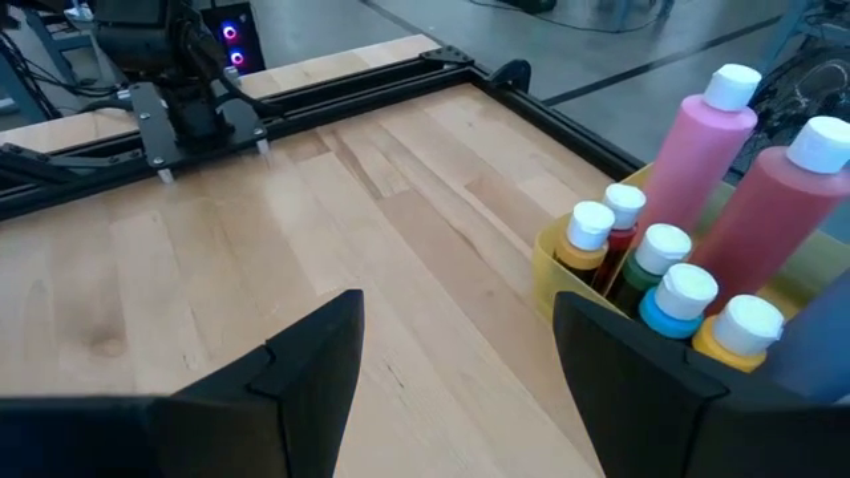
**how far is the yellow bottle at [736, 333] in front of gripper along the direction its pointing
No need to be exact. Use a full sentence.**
The fingertips would draw level with the yellow bottle at [736, 333] after a forward move of 10 centimetres.

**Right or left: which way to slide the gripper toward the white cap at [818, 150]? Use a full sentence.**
The white cap at [818, 150] lies to the gripper's right.

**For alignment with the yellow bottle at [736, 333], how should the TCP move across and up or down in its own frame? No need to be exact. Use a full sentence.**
The alignment correction needed for the yellow bottle at [736, 333] in gripper coordinates is 16 centimetres to the right and 8 centimetres down.

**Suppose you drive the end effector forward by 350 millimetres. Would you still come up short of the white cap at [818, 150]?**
no

